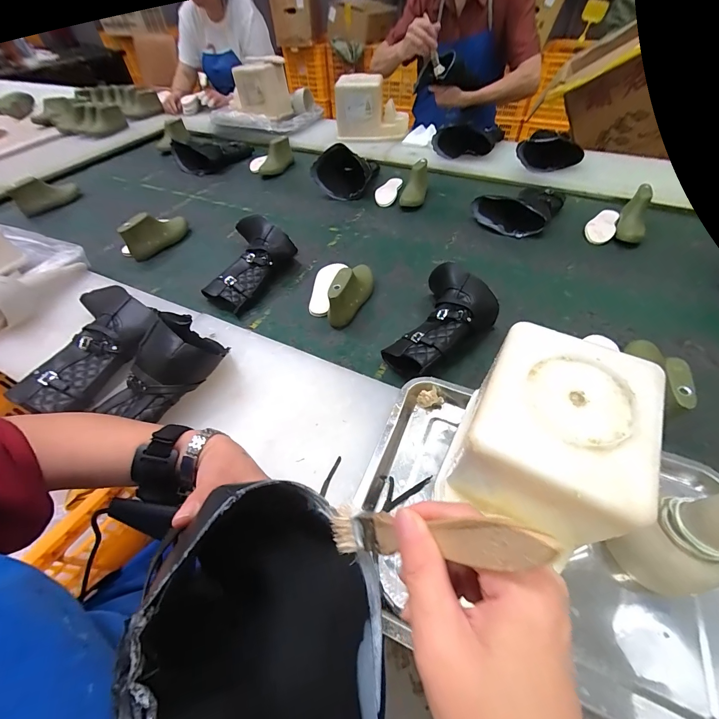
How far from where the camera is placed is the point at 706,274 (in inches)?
27.69

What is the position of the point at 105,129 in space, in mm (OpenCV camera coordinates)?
(-937, -848, 1203)

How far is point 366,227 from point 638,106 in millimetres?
1065

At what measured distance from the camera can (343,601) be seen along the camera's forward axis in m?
0.208

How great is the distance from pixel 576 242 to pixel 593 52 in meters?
1.112

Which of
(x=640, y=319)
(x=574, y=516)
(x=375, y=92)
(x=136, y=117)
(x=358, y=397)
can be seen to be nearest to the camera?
(x=574, y=516)

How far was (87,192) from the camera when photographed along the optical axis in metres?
1.058

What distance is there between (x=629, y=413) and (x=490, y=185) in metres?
0.977

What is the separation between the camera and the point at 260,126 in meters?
1.191

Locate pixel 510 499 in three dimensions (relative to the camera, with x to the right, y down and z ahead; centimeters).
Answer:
(13.2, 12.2, 28.4)

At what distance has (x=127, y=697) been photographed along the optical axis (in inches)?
4.76

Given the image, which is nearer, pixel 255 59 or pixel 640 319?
pixel 640 319

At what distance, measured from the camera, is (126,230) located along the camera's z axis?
0.754 metres

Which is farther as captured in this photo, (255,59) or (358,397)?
(255,59)

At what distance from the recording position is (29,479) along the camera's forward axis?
0.265 meters

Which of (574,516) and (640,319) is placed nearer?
(574,516)

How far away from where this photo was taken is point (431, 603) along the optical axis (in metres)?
0.135

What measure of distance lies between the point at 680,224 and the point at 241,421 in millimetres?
1148

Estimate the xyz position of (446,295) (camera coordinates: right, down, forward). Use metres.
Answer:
(0.152, -0.112, 0.568)

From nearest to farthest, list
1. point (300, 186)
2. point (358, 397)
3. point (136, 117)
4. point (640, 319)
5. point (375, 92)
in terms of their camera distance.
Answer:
point (358, 397) → point (640, 319) → point (300, 186) → point (375, 92) → point (136, 117)

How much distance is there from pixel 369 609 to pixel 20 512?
0.902 ft

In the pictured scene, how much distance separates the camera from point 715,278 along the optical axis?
693mm

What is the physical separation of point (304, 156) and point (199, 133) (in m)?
0.469
